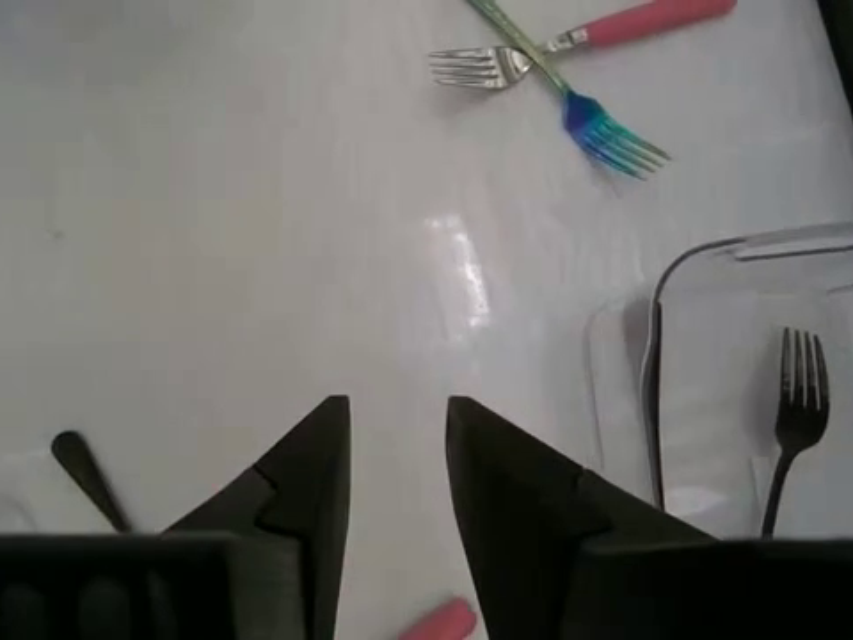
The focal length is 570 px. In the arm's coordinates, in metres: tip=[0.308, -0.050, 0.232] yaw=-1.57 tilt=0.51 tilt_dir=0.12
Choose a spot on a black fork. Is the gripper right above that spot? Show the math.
Black fork: pixel (791, 400)
Going straight down, the gripper lands at: (393, 412)
Gap right in the image ≈ 0.228 m
Gap up in the image ≈ 0.007 m
Image right, in the arm's axes = (cos(yaw), sin(yaw)) = (cos(-1.57), sin(-1.57)) = (0.001, -1.000)
Image up, in the arm's axes = (-sin(yaw), cos(yaw)) = (1.000, 0.001)
Move = gap right * image right + gap up * image up = 0.228 * (0.001, -1.000) + 0.007 * (1.000, 0.001) = (0.007, -0.228) m
Goal = tip + move = (0.308, -0.050) + (0.007, -0.228) = (0.315, -0.278) m
Distance to move = sqrt(0.007^2 + (-0.228)^2) = 0.228 m
Lined up (within 0.02 m)? 0.228 >= 0.02, so no
